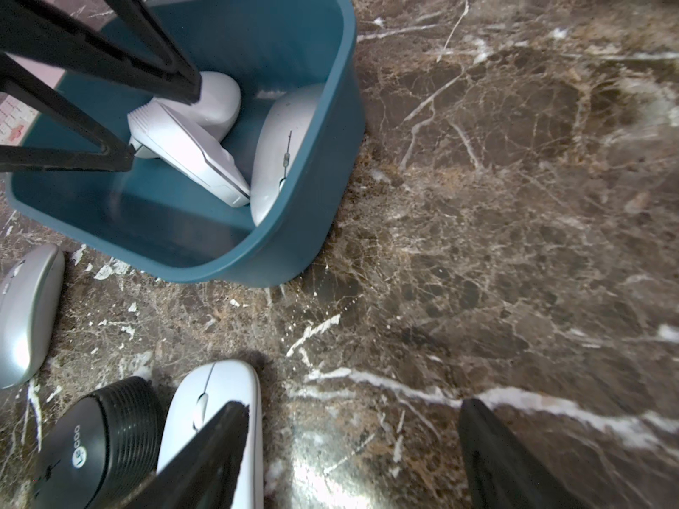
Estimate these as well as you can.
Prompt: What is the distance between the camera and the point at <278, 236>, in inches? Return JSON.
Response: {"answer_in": 5.1}

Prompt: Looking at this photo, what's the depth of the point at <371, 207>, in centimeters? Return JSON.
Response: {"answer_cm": 17.7}

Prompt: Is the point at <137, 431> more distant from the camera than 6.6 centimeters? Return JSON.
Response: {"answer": true}

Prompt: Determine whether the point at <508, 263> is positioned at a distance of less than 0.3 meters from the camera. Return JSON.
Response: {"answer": true}

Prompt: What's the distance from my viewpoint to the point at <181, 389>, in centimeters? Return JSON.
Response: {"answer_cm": 16.4}

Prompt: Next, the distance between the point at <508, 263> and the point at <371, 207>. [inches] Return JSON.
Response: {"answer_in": 3.2}

